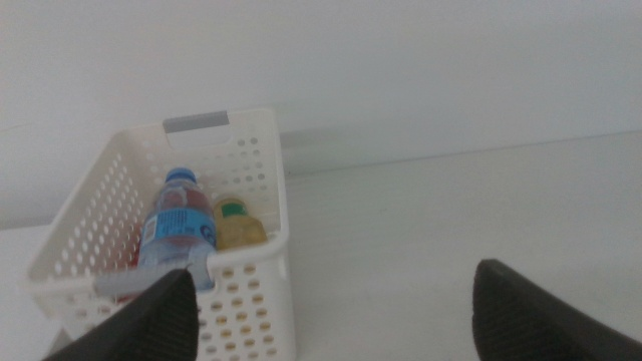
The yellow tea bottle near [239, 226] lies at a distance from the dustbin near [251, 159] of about 0.09 m.
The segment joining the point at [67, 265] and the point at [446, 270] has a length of 0.34 m.
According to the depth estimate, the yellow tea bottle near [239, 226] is 0.47 m from the camera.
